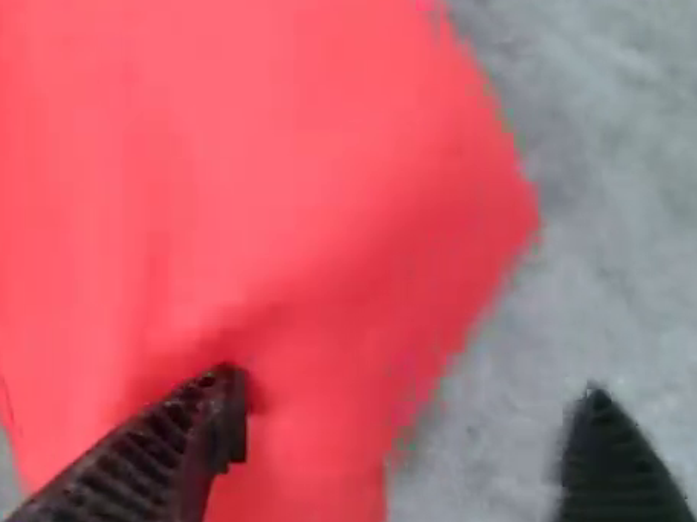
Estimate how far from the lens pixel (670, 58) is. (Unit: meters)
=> I'd say 0.149 m.
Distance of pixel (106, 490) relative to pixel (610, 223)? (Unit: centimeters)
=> The distance is about 12.4 cm.
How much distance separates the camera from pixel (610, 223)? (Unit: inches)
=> Approximately 6.5 in.
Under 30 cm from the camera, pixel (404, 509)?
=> yes
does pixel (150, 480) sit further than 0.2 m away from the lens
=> no
